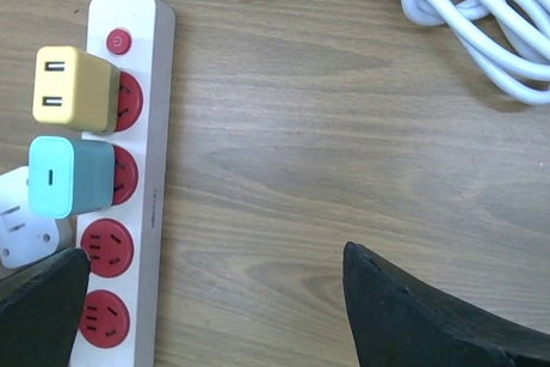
Prompt: A scan reads the image's pixels row by row starting from the top. Which does it reach first, the yellow adapter or the plug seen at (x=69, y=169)?
Response: The yellow adapter.

Prompt: If the photo were rotated a quarter turn clockwise, would the plug end up nearer the top or bottom?
Response: Top.

